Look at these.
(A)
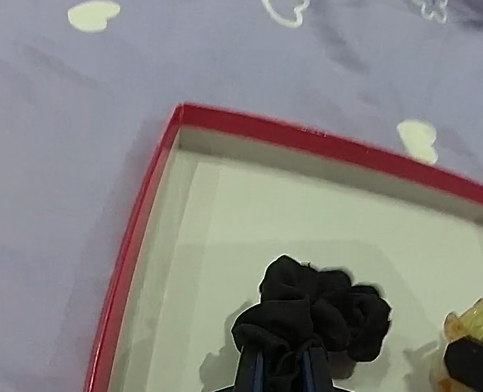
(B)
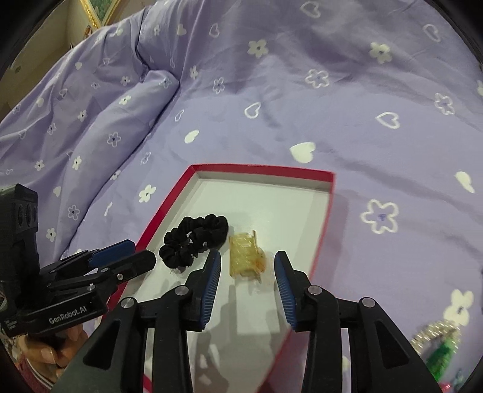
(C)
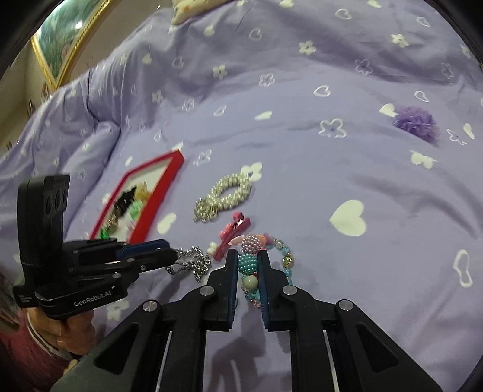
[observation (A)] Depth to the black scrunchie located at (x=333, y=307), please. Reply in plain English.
About 13.1 cm.
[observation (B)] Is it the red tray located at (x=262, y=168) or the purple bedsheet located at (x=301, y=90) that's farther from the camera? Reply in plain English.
The purple bedsheet is further away.
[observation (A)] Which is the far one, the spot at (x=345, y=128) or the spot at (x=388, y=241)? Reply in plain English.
The spot at (x=345, y=128) is further.
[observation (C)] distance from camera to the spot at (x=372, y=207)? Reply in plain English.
The depth is 15.3 cm.
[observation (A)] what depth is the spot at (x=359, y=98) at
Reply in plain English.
26.7 cm or so.
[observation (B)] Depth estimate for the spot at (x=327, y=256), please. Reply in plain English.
The spot at (x=327, y=256) sits about 15.7 cm away.
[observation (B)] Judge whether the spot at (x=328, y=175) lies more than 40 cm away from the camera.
no
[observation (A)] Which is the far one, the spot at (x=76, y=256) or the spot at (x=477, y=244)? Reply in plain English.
The spot at (x=477, y=244), I'd say.
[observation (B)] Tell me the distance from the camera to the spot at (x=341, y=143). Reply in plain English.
21.7 cm from the camera.
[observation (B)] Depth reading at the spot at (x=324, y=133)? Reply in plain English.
That's 23.6 cm.
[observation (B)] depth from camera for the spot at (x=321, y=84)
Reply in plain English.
25.2 cm from the camera.
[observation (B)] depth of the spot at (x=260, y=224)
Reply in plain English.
That's 20.5 cm.
